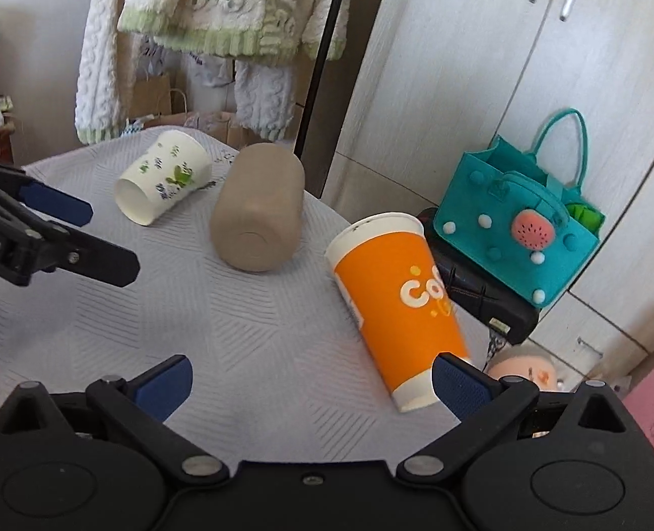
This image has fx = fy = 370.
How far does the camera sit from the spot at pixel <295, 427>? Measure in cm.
22.6 centimeters
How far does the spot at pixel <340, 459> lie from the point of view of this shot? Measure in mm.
220 millimeters
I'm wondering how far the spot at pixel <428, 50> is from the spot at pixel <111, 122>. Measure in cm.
79.3 centimeters
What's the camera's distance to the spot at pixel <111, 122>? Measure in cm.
80.7 centimeters
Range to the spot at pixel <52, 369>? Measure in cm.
19.6 centimeters
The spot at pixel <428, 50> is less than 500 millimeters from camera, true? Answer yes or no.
No
